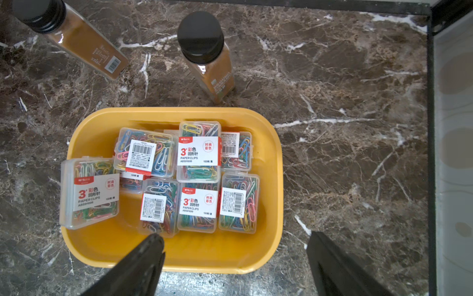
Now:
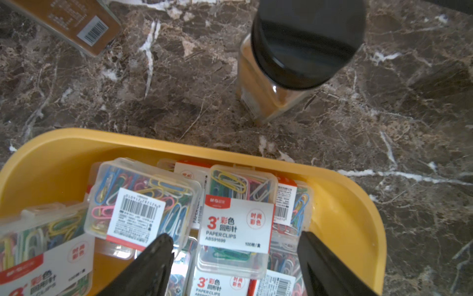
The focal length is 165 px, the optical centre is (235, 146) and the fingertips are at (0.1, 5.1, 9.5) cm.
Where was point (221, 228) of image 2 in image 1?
[188, 154]
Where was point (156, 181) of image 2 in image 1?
[151, 135]
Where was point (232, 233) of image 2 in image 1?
[195, 156]
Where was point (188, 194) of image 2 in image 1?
[170, 141]
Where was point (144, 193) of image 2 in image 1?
[144, 141]
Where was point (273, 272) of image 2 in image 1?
[231, 189]
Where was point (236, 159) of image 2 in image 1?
[195, 115]
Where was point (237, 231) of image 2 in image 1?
[198, 155]
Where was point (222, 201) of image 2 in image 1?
[187, 139]
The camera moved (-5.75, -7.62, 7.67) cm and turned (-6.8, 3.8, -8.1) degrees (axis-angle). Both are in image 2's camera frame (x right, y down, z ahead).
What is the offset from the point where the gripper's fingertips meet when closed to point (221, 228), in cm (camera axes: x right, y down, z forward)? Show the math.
Same point in image 1: (188, 154)
Lens distortion: small
With the camera's turn undone = (188, 154) rotated by (6.8, -3.8, 8.1) degrees = (176, 127)
Disparity in y = 127 - 228 = -101 px
Pixels from centre = 127 - 146 = -19 px
Depth = (focal length · move down - pixels from centre · move ahead) / disparity = (165 · (-7.62) - (-19) · 7.67) / (-101) = (-1257.3 - (-145.73)) / (-101) = -1111.57 / (-101) = 11.0 cm
Right of the camera ≈ -1.0 cm
Down from the camera ≈ 5.1 cm
From the fingertips = (right, down, depth) - fingertips = (-1.0, 5.1, 11.0) - (0.1, 5.1, 9.5) = (-1.1, 0.0, 1.5) cm
Would closing now pinch that exact spot? maybe
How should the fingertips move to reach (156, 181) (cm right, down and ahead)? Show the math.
Same point in image 1: (151, 135)
Lens distortion: small
With the camera's turn undone = (151, 135) rotated by (6.8, -3.8, 8.1) degrees = (139, 101)
Disparity in y = 101 - 181 = -80 px
Pixels from centre = 101 - 146 = -45 px
Depth = (focal length · move down - pixels from centre · move ahead) / disparity = (165 · (-7.62) - (-45) · 7.67) / (-80) = (-1257.3 - (-345.15)) / (-80) = -912.15 / (-80) = 11.4 cm
Right of the camera ≈ -5.5 cm
Down from the camera ≈ 2.2 cm
From the fingertips = (right, down, depth) - fingertips = (-5.5, 2.2, 11.4) - (0.1, 5.1, 9.5) = (-5.6, -2.9, 1.9) cm
Would closing now pinch that exact spot? no
